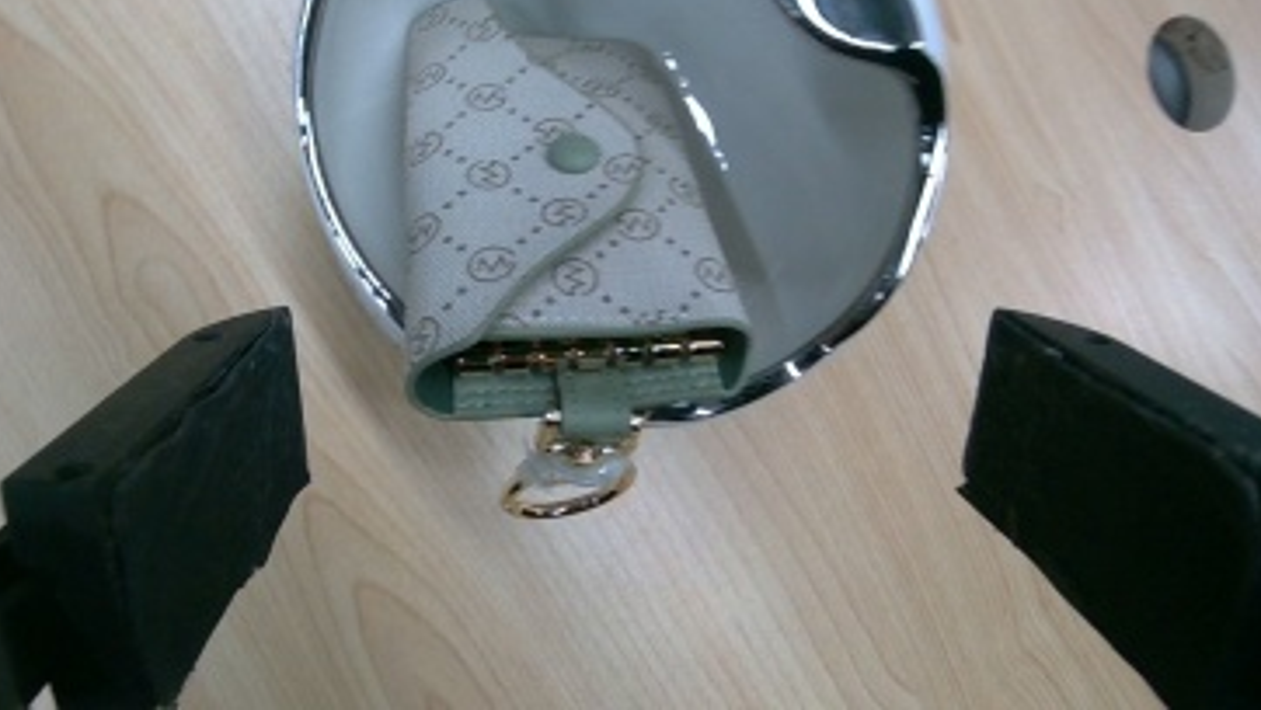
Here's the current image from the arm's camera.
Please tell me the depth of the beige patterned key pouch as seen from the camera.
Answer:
About 0.135 metres
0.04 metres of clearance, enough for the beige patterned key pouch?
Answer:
No
